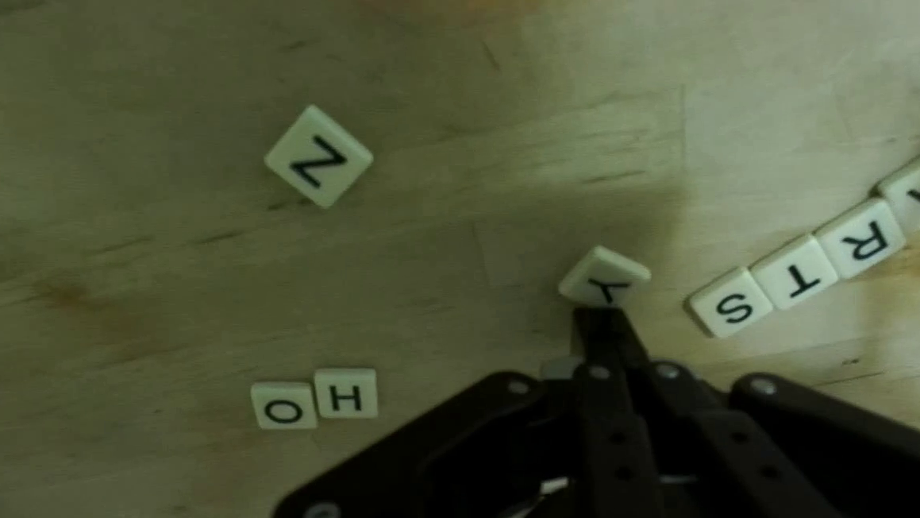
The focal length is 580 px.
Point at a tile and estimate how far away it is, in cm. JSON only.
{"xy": [318, 157], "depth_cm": 13.6}
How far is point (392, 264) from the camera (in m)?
0.160
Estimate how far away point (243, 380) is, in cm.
18.2
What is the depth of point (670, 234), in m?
0.159
